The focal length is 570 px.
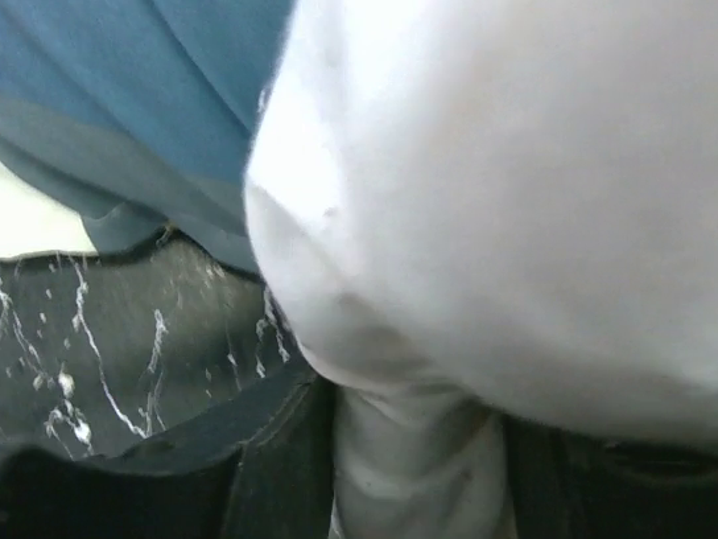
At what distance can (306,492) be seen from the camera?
0.11m

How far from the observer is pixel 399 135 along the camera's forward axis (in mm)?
62

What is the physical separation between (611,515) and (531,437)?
0.04 metres

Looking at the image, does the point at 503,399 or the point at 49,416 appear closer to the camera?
the point at 503,399

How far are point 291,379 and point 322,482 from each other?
0.03 m

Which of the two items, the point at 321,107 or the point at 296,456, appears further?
the point at 296,456

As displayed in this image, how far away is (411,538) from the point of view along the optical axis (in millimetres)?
106

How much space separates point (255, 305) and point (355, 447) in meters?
0.19

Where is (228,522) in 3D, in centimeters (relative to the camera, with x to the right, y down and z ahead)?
(-1.5, 3.0, 6.9)

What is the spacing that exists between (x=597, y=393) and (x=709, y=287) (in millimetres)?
18

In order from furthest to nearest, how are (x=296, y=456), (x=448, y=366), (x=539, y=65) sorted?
(x=296, y=456)
(x=448, y=366)
(x=539, y=65)

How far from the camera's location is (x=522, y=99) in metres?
0.05

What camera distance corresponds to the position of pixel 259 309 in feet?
0.94

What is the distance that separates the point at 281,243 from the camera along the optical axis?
0.252 feet

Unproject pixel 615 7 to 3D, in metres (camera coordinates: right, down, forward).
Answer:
(0.022, -0.023, 0.047)

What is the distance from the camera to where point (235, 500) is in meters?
0.07

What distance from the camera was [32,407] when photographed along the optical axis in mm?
264

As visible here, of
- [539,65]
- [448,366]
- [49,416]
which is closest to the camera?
[539,65]

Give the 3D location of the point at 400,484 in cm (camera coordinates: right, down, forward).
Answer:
(0.8, 3.8, 10.0)

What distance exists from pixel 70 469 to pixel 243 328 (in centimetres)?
24.5

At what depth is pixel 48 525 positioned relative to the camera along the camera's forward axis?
0.141ft

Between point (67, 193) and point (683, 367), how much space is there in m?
0.26

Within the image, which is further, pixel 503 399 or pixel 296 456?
pixel 296 456
